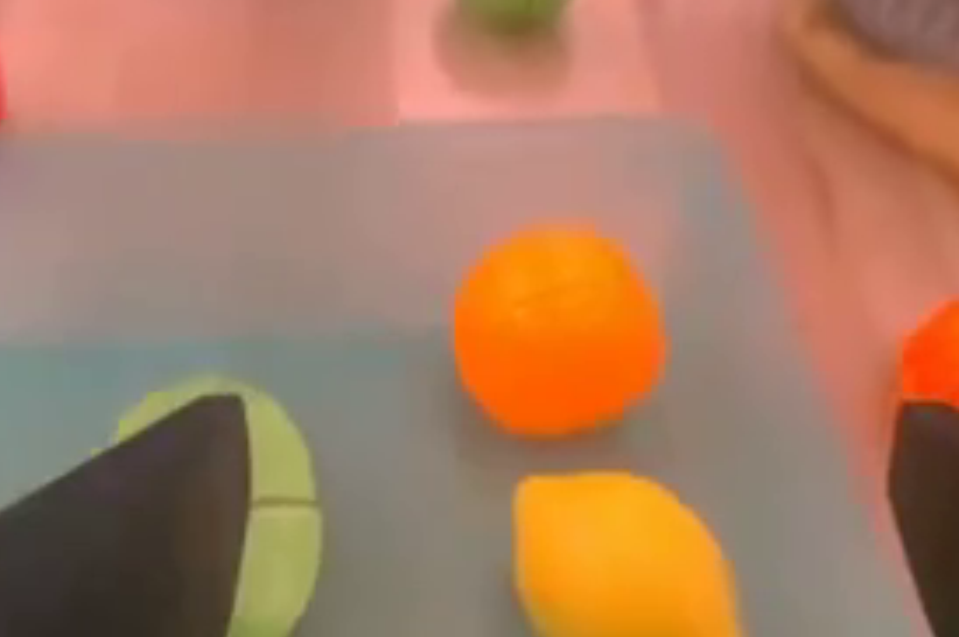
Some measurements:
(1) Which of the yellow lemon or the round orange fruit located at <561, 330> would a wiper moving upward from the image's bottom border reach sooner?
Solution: the yellow lemon
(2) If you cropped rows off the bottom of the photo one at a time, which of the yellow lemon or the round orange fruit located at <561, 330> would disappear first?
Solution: the yellow lemon
